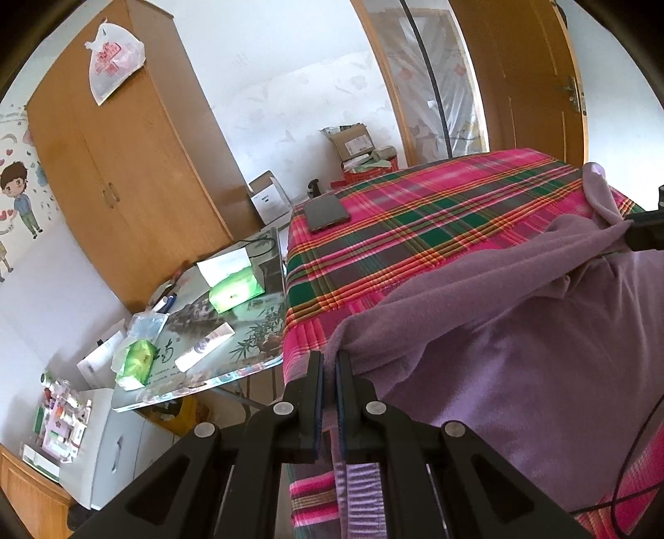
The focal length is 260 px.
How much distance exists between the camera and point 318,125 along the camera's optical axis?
46.85 inches

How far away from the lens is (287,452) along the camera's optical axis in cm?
6.6

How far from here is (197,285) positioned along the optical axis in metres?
0.759

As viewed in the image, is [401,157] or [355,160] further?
[401,157]

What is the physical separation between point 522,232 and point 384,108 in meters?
1.283

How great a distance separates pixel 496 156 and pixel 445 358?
64.3 centimetres

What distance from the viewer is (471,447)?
5.5 cm

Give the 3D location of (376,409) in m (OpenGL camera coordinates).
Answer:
(0.016, -0.040, -0.077)

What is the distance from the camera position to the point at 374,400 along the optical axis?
0.279ft

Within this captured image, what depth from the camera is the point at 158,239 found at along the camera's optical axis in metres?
0.902

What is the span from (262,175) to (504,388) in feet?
4.879

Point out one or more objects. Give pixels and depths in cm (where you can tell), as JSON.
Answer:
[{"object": "dark phone", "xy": [326, 212], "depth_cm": 47.7}, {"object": "plaid bedspread", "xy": [415, 224], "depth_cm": 36.7}, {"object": "glass-topped side table", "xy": [249, 331]}, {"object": "purple garment", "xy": [518, 331], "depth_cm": 17.0}]

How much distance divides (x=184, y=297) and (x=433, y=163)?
83.2cm

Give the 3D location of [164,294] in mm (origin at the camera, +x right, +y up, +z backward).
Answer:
(-617, -12, -806)

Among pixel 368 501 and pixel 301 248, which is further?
pixel 301 248

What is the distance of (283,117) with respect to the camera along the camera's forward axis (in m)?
1.146

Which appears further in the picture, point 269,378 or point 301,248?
point 269,378

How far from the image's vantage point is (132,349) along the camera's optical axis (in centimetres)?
51.1
